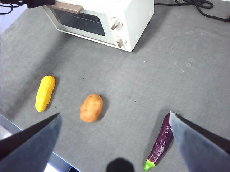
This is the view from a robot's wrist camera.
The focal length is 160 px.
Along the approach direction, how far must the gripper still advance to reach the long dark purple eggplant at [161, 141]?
Approximately 0.22 meters.

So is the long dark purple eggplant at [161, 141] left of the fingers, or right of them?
Right.

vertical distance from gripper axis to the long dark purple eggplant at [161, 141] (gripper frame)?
Down 0.22 meters.

